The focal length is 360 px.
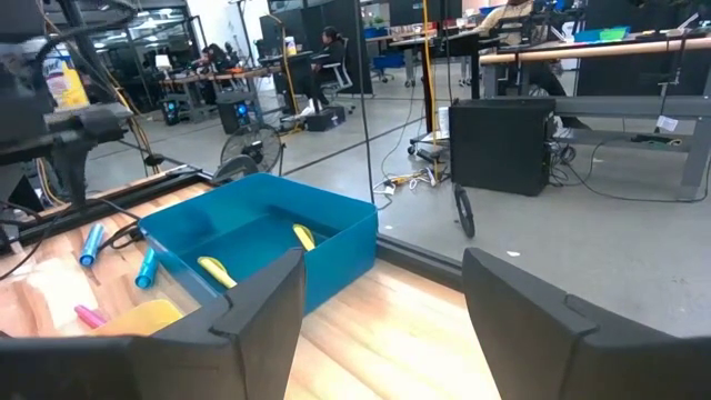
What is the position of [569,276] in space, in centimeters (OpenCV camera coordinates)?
(98.6, 33.1, 162.5)

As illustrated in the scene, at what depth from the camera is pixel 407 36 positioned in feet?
9.568

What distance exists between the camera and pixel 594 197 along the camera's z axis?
7.257 ft

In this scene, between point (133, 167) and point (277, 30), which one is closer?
point (133, 167)

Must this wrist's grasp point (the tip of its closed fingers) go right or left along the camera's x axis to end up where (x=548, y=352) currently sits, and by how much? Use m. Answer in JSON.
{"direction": "right", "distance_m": 0.027}

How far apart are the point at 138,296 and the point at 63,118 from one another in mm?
206

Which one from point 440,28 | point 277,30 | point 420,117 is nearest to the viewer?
point 440,28

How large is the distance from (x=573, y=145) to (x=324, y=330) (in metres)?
3.007

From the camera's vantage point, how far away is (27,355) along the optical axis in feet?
0.114

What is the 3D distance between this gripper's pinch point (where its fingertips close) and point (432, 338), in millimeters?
223

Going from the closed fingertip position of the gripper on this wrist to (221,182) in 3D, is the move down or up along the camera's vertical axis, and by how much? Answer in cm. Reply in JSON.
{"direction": "up", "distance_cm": 5.8}

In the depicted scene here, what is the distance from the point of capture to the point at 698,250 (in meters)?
1.650

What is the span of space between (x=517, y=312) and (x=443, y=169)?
290.4cm

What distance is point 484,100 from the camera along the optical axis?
7.884ft

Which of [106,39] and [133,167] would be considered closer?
[133,167]

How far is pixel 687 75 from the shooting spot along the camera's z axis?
181.0cm

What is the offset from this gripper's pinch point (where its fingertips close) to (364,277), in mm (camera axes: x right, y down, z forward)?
(3, 61, 281)

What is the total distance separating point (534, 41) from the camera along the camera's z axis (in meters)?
2.504

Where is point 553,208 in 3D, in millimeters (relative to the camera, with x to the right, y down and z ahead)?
(1216, 31, 2161)

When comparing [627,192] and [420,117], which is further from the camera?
[420,117]

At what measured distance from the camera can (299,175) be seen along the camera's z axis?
337.8 centimetres

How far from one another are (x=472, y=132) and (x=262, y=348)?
246.9 centimetres

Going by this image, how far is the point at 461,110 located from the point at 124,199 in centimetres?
208.0

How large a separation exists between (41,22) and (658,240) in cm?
231.0

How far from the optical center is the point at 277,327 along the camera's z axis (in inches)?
2.96

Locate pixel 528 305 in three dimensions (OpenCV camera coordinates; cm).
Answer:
(3.6, 2.1, 7.3)

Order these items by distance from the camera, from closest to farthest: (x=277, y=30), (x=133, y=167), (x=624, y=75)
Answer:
(x=624, y=75) < (x=133, y=167) < (x=277, y=30)
